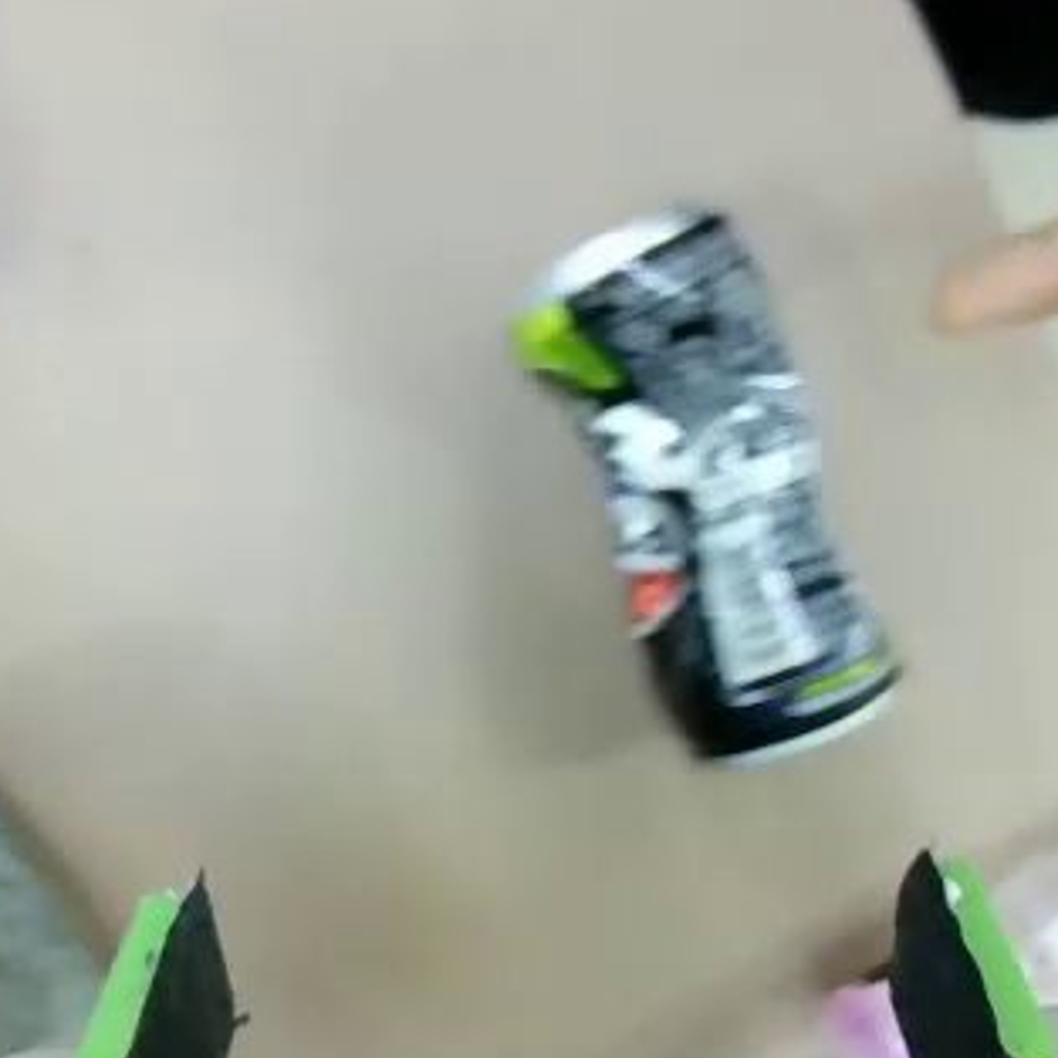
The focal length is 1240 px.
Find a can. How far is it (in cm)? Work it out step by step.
Location: (650, 329)
Edges: (608, 234), (814, 746)
Span in the image = sqrt((814 - 608)^2 + (746 - 234)^2) = 552 px
True span: about 10.8 cm
Distance = focal length * true span / span in the image = 1240 * 10.8 / 552 = 24.3 cm
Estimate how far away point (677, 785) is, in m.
0.287
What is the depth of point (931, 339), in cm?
28.1
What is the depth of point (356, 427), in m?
0.274
